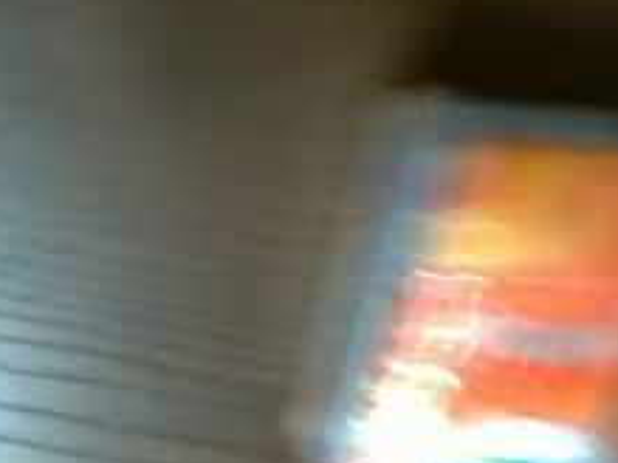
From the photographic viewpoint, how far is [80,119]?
15.1 centimetres

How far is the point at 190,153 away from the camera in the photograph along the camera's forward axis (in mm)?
158

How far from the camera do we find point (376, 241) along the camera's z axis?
0.561ft

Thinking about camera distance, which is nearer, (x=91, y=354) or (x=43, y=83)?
(x=43, y=83)

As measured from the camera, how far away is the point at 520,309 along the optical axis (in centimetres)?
15.6

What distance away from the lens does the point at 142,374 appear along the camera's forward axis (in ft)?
0.569

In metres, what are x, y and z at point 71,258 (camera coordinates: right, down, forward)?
(-0.043, 0.005, 0.161)

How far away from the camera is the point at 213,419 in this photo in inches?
7.13

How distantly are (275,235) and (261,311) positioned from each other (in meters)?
0.016

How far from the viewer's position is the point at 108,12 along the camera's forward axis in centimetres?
14.5

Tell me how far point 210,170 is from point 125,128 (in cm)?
1.7

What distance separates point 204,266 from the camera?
0.167m

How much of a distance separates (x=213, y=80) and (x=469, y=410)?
0.230ft

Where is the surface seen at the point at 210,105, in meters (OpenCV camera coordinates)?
(-0.017, -0.021, 0.155)

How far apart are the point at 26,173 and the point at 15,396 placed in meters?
0.046

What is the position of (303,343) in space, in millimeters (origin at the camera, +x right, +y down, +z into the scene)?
(-2, 21, 178)

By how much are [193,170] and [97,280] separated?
27mm

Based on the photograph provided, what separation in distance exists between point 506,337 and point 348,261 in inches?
1.25

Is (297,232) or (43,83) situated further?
(297,232)

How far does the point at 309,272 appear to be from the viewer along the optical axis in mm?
173
